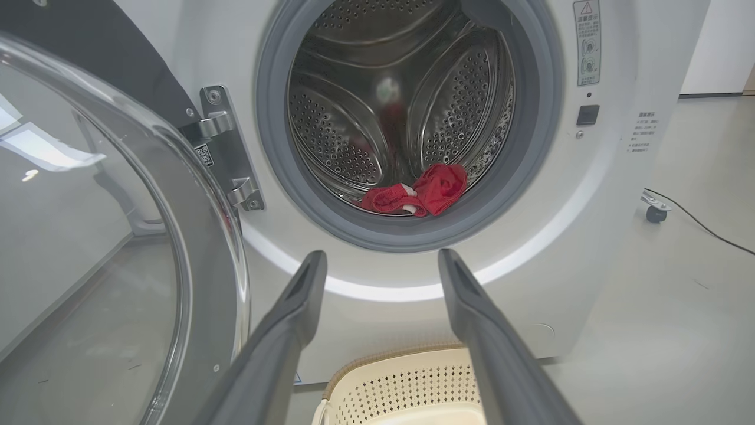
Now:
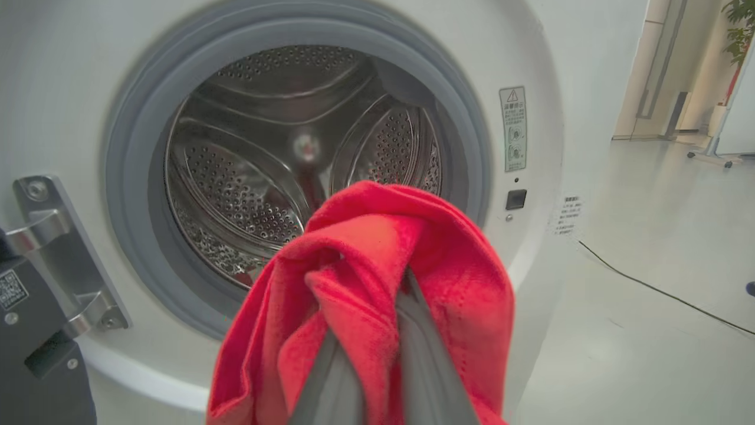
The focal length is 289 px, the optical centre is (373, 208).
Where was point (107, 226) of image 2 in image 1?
[255, 128]
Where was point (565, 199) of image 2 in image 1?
[639, 115]
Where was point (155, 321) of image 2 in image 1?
[282, 206]
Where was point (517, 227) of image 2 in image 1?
[588, 144]
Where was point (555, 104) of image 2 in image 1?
[630, 14]
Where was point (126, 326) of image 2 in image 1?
[263, 208]
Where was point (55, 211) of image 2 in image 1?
[225, 112]
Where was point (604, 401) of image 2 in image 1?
[681, 353]
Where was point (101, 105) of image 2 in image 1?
[256, 33]
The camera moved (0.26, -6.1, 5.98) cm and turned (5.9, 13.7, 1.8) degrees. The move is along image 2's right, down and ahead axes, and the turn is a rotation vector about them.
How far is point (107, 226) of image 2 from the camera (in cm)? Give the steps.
Match in image 1: (255, 128)
Lens distortion: too large to triangulate
Depth ≈ 20.1 cm
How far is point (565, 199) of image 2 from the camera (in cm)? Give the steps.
Match in image 1: (639, 115)
Lens distortion: too large to triangulate
Depth ≈ 27.9 cm
